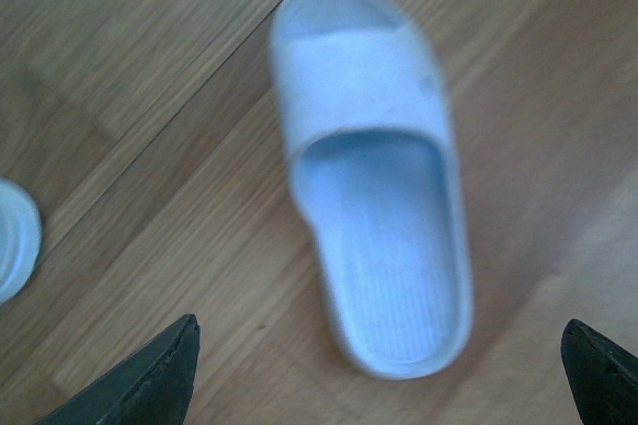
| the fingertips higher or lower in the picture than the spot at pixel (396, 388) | higher |
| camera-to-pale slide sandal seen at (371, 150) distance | 25.5 centimeters |
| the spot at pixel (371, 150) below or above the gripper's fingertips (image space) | above |
